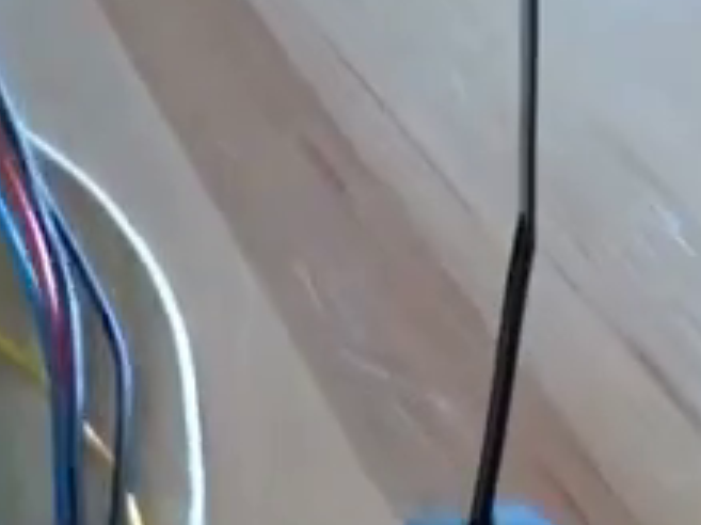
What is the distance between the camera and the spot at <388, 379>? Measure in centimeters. 16.3
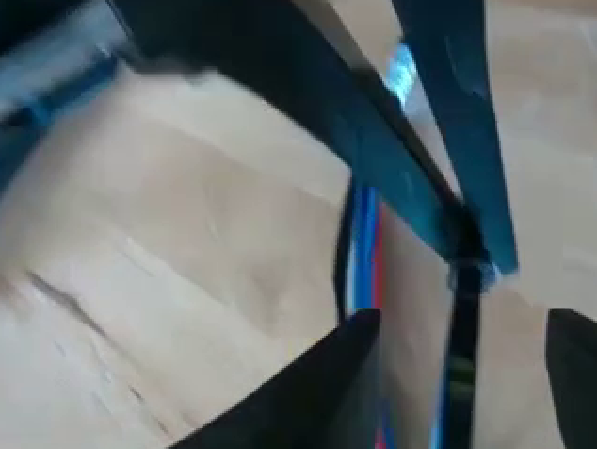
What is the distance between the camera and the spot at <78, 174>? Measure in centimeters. 29.3
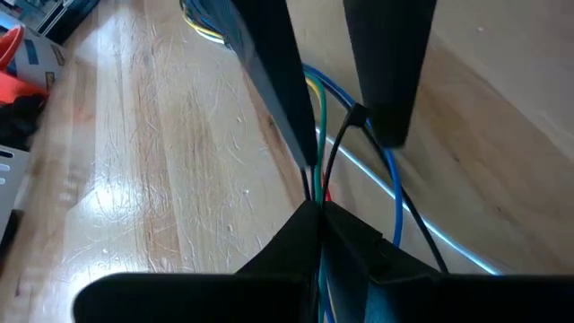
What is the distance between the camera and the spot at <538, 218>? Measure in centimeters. 9.7
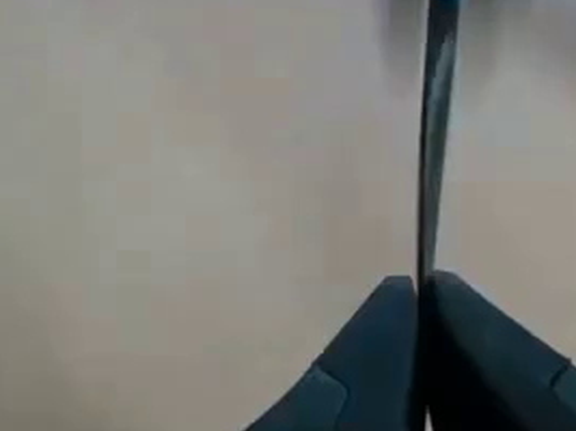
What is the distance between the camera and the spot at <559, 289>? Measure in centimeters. 14.5
